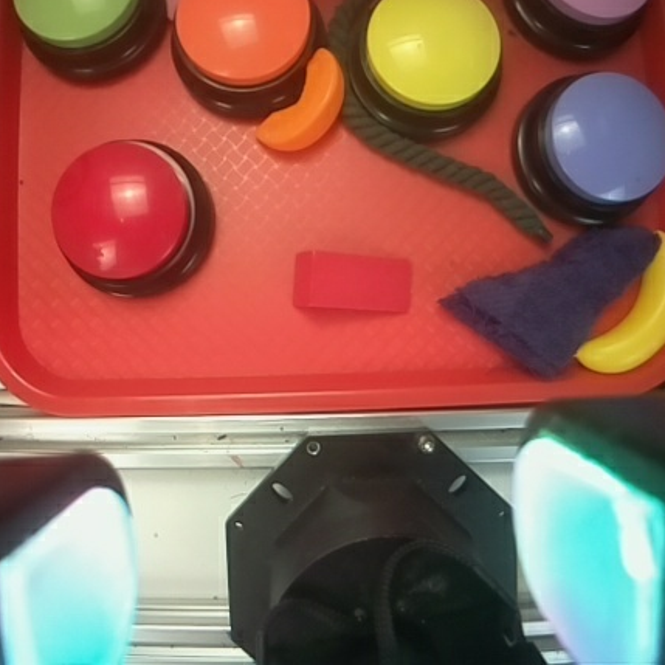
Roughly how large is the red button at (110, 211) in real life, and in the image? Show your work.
Actual size ≈ 7.3 cm
Endpoints: (51, 211), (194, 211)
Apparent size = 194 - 51 = 143 px
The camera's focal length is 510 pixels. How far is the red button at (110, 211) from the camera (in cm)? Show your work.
Depth = focal length × actual size / apparent size = 510 × 7.3 / 143 = 26.0 cm
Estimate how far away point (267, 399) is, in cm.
27.8
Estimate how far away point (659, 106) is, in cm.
26.5
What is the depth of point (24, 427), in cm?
28.3
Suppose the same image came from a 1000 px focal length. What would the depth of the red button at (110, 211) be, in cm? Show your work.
Depth = focal length × actual size / apparent size = 1000 × 7.3 / 143 = 51.0 cm
